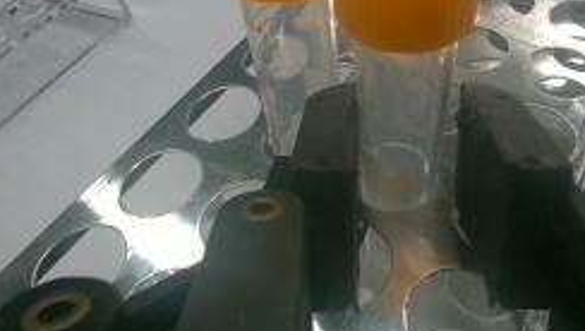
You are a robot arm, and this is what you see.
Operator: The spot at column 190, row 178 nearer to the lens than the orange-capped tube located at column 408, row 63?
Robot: No
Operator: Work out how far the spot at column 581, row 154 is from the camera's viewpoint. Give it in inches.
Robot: About 3.8 inches from the camera.
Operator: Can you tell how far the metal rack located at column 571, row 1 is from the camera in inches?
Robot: It's 5.4 inches away.
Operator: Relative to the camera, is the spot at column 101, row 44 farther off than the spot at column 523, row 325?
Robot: Yes
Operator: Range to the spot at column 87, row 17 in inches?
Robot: The depth is 11.9 inches.
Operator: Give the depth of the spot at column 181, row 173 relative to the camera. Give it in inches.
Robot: About 4.9 inches.
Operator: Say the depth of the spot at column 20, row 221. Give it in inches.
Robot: Its depth is about 8.8 inches.
